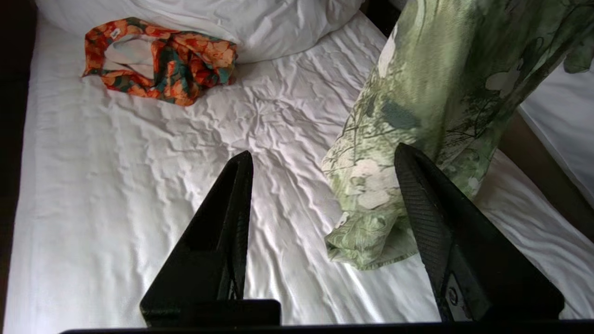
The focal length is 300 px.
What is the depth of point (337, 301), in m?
0.56
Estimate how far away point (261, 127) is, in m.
0.82
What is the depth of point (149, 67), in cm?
84.3
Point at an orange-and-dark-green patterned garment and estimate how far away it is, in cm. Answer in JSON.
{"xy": [155, 61], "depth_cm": 79.8}
